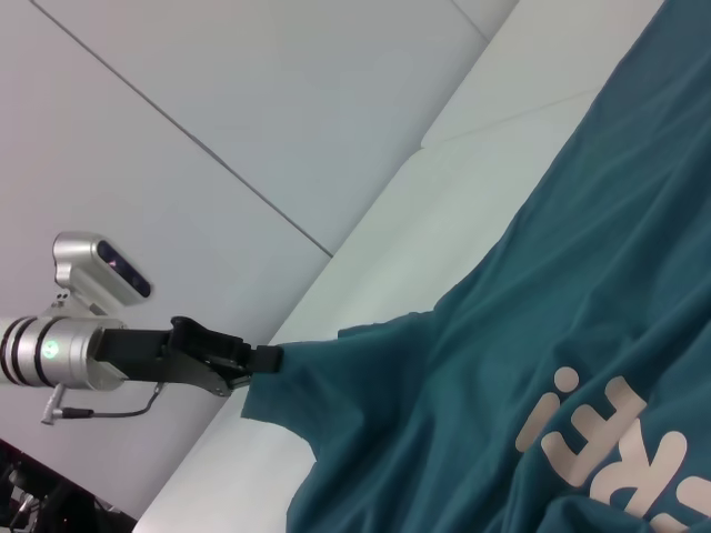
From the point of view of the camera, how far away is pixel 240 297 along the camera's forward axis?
85.9cm

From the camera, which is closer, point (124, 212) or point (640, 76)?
point (640, 76)

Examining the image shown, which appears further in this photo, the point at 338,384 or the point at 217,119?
the point at 217,119

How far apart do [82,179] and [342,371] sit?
1.566ft

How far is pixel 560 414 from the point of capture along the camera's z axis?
31.9 centimetres

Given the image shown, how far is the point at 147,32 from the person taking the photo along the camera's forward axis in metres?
0.805

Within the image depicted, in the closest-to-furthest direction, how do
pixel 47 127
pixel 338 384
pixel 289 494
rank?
pixel 338 384, pixel 289 494, pixel 47 127

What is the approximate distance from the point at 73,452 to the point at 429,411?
53.6 centimetres

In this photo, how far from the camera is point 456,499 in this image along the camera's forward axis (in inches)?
13.53

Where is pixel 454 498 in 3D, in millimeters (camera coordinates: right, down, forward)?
(47, 117, 346)

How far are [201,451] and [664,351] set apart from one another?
0.605 m

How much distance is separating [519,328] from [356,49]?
60.8 centimetres

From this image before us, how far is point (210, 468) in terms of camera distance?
72.7cm

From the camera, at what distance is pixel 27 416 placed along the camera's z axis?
76.7 centimetres

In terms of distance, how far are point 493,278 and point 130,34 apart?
1.839 ft

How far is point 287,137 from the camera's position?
0.873 metres

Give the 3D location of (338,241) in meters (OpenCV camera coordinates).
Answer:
(-0.032, -0.039, 0.905)

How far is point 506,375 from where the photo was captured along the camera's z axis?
37.5 cm

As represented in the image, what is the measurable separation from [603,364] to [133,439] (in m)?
0.641

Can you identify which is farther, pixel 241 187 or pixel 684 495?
pixel 241 187

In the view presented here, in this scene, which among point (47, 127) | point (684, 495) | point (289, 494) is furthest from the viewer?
point (47, 127)

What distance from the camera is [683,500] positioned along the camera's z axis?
0.261 m

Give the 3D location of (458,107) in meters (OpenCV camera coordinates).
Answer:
(0.125, -0.212, 0.878)
